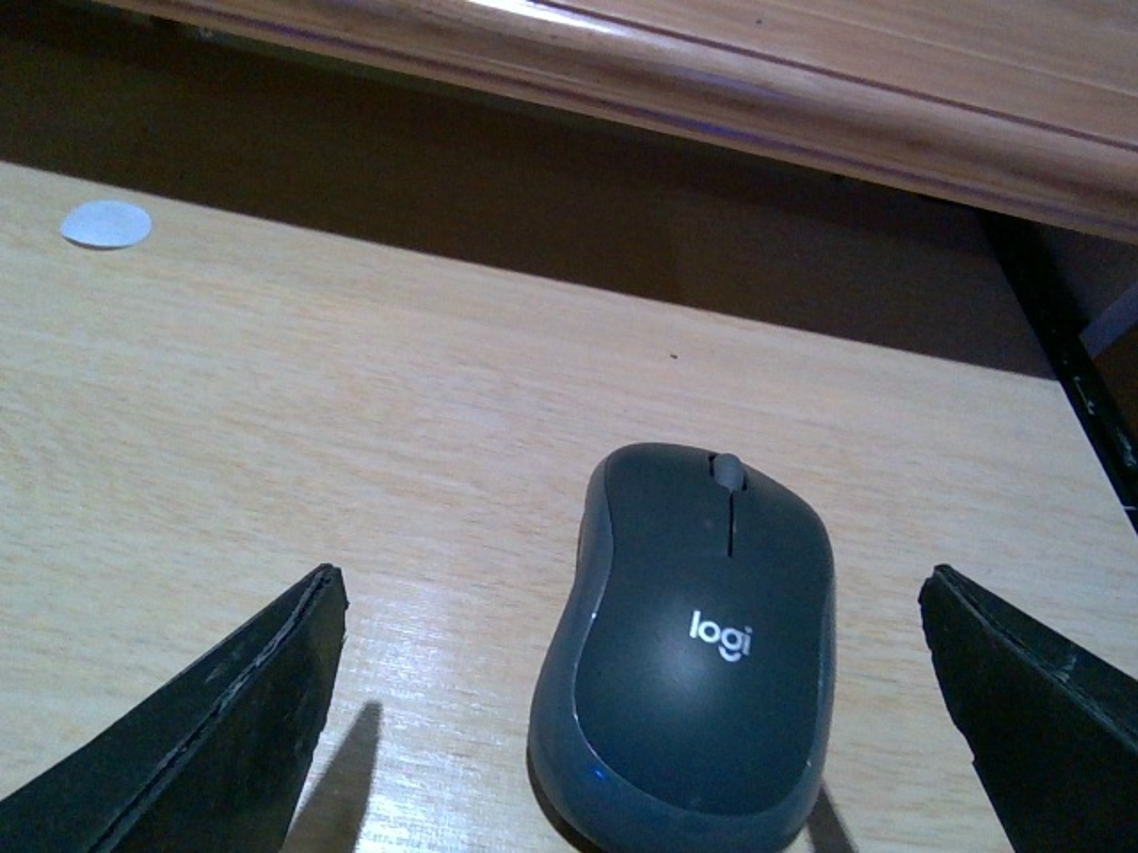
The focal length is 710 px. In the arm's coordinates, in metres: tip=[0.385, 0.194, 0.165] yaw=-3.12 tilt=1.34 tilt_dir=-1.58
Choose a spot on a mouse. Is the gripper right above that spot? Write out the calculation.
Mouse: pixel (696, 658)
Where the gripper would land: (587, 694)
Gap right in the image ≈ 0.018 m
Gap up in the image ≈ 0.006 m
Image right, in the arm's axes = (cos(yaw), sin(yaw)) = (cos(-3.12), sin(-3.12)) = (-1.000, -0.022)
Image up, in the arm's axes = (-sin(yaw), cos(yaw)) = (0.022, -1.000)
Move = gap right * image right + gap up * image up = 0.018 * (-1.000, -0.022) + 0.006 * (0.022, -1.000) = (-0.018, -0.006) m
New position = tip + move = (0.385, 0.194) + (-0.018, -0.006) = (0.367, 0.188) m
Length of the move = sqrt((-0.018)^2 + (-0.006)^2) = 0.019 m
Lined up (within 0.02 m)? 0.019 < 0.02, so yes
